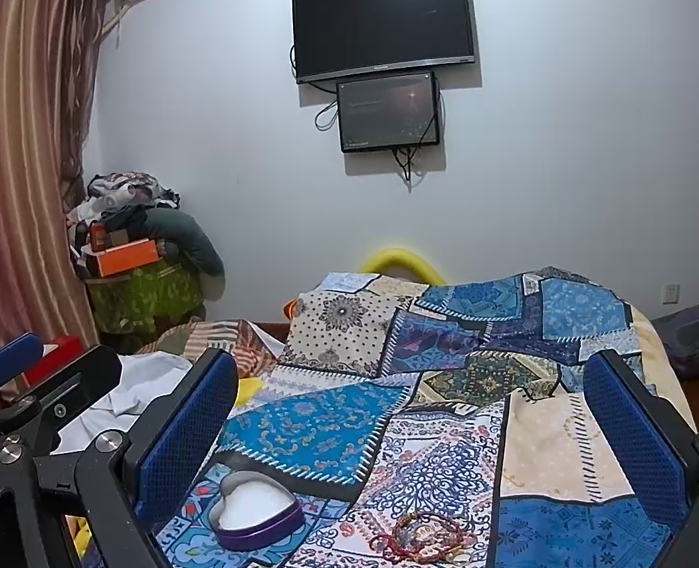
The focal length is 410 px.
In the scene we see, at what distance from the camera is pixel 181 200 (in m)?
1.954

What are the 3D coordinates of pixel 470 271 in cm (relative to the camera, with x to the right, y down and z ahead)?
(50.3, -4.9, 167.2)

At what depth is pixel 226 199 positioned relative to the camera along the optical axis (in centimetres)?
187.9

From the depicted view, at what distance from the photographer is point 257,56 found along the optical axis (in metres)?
1.625

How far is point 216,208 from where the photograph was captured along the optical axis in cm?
191.0

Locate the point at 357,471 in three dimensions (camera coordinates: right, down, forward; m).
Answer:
(0.003, 0.232, 0.471)

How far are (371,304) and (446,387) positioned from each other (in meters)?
0.319

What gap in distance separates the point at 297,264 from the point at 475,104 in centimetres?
104.2

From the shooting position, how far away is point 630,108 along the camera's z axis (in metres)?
1.254

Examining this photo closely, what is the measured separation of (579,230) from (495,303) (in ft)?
2.706

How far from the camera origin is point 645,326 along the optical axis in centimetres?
71.0

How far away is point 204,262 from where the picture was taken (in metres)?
1.902

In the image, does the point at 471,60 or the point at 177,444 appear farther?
the point at 471,60

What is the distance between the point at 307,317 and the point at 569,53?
140.4 cm

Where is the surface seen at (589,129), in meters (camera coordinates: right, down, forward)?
(0.938, -0.599, 1.340)

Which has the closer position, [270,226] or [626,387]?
[626,387]

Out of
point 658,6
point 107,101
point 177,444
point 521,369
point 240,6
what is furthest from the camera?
point 107,101

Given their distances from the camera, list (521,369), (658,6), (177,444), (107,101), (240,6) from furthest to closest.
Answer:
(107,101) → (240,6) → (658,6) → (521,369) → (177,444)

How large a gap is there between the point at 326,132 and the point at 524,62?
2.857ft

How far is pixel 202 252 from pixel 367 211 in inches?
31.56

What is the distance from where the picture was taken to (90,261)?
1.621 metres

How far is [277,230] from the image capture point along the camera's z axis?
1.854 meters

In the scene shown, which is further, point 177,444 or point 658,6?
point 658,6
